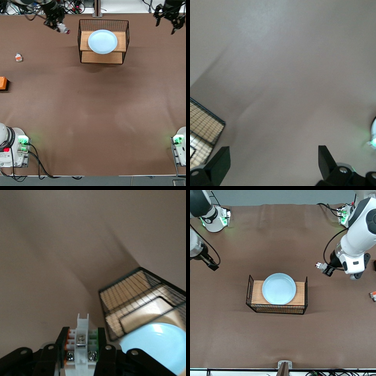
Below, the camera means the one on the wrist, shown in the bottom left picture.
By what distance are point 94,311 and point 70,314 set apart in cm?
8.3

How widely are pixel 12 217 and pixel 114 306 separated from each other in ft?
1.216

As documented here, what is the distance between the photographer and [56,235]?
1.436ft

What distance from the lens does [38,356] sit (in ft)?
0.368

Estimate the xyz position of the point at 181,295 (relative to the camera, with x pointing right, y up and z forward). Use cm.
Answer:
(15.9, -2.3, 26.7)

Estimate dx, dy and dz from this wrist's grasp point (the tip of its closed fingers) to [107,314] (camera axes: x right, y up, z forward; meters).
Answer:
(0.043, -0.010, 0.184)

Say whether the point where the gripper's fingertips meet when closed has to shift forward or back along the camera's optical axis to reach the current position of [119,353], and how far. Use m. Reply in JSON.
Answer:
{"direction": "back", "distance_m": 0.046}

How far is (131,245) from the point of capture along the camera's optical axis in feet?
1.484

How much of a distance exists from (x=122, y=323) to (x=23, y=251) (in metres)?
0.352

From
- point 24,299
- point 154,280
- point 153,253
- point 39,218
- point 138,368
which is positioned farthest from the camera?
point 24,299

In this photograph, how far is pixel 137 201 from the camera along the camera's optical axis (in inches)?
16.46

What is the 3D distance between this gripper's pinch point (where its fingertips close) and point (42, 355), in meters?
0.065

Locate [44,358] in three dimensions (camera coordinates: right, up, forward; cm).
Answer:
(-3.3, -5.0, 9.9)

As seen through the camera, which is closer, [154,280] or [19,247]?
[154,280]

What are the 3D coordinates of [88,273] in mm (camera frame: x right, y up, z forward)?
(-14, 31, 473)

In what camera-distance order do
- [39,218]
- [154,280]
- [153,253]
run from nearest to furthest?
[154,280] → [39,218] → [153,253]

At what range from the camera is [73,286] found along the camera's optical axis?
0.484 metres

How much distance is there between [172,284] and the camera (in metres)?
0.297

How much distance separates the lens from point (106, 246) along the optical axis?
45.1 centimetres

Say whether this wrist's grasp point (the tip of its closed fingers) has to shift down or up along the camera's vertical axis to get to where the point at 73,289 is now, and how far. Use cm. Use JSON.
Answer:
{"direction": "up", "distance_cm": 4.3}

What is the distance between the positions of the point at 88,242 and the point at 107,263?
0.083 metres

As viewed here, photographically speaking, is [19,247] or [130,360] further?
[19,247]

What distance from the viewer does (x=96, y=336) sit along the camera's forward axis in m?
0.138

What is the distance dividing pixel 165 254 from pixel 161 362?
307 millimetres

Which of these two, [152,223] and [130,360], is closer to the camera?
[130,360]

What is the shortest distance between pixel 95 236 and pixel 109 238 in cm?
4.1

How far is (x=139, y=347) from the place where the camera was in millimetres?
371
